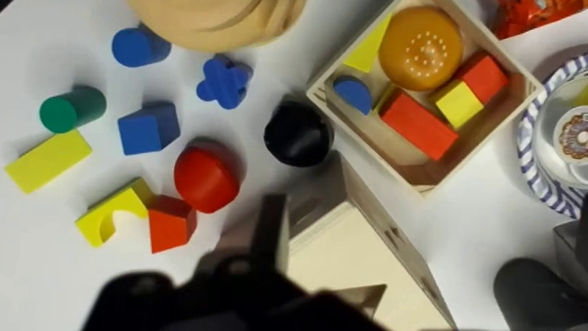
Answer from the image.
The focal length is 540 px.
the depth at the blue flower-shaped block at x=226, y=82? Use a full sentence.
The blue flower-shaped block at x=226, y=82 appears at a camera distance of 43.6 centimeters.
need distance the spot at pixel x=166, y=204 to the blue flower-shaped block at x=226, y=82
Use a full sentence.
The actual distance between the spot at pixel x=166, y=204 and the blue flower-shaped block at x=226, y=82 is close to 12.6 centimeters.
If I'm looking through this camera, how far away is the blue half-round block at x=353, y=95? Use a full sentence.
From the lens, the blue half-round block at x=353, y=95 is about 43.8 centimeters away.
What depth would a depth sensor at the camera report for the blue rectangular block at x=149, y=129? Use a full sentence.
Looking through the camera, the blue rectangular block at x=149, y=129 is about 42.7 centimeters away.
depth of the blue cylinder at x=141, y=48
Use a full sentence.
The distance from the camera to the blue cylinder at x=141, y=48 is 41.0 centimeters.
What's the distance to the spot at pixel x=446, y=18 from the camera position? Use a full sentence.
The z-distance from the camera to the spot at pixel x=446, y=18 is 43.9 centimeters.
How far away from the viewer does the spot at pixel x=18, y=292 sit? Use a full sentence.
The z-distance from the camera to the spot at pixel x=18, y=292 is 53.0 centimeters.
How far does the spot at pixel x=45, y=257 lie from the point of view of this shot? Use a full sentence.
Seen from the camera, the spot at pixel x=45, y=257 lies at a depth of 52.0 centimeters.
